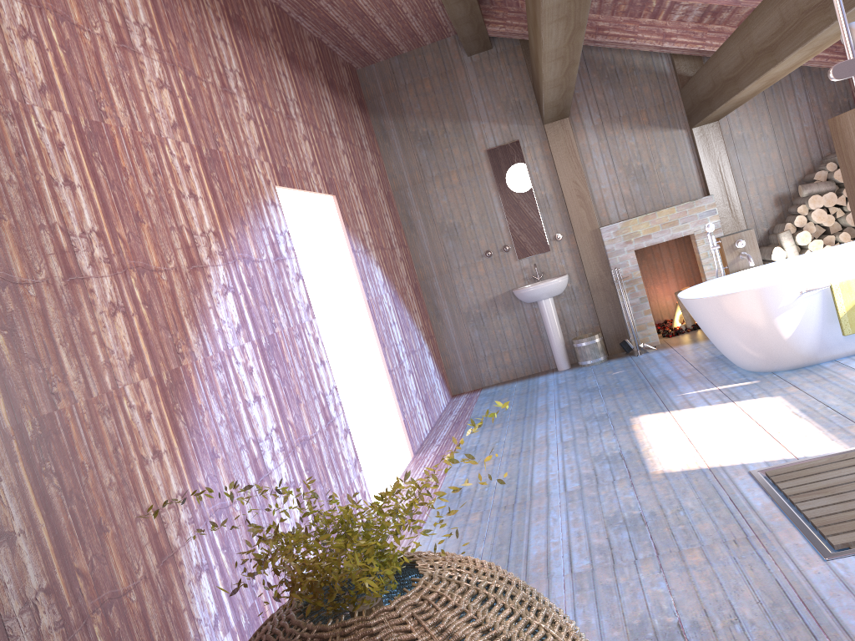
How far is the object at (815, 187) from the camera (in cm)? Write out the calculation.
Edge pixels: (798, 191), (837, 185)
Real span ≈ 36.8 cm
Apparent span = √((837 − 798)² + (191 − 185)²) = 39 px
Focal length ≈ 740 px
Distance = focal length × real span / apparent span = 740 × 36.8 / 39 = 698.3 cm
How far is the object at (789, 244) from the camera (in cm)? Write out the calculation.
Edge pixels: (782, 232), (793, 257)
Real span ≈ 26.6 cm
Apparent span = √((793 − 782)² + (257 − 232)²) = 27 px
Distance = focal length × real span / apparent span = 740 × 26.6 / 27 = 729.0 cm
